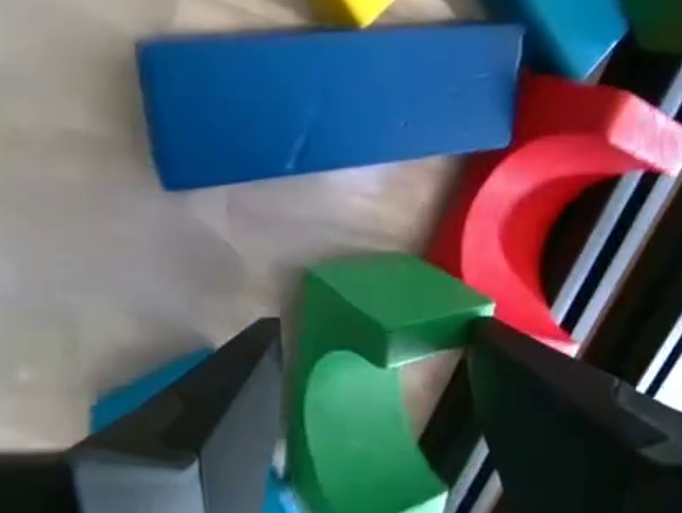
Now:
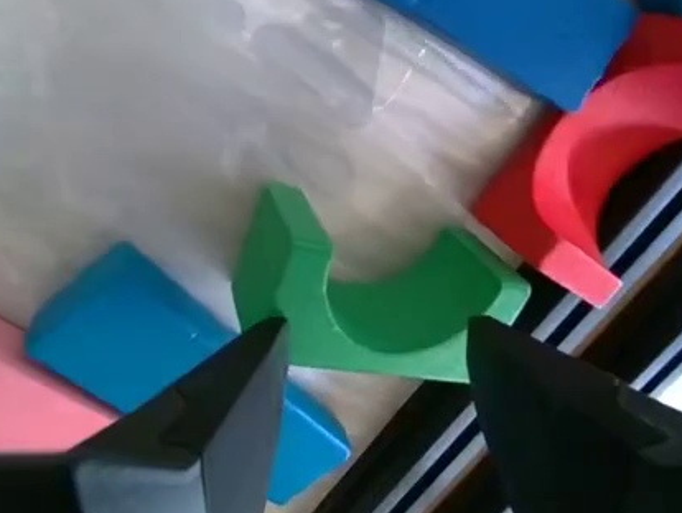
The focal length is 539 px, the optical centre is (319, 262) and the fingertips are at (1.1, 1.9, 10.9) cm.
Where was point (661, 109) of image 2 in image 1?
[574, 164]
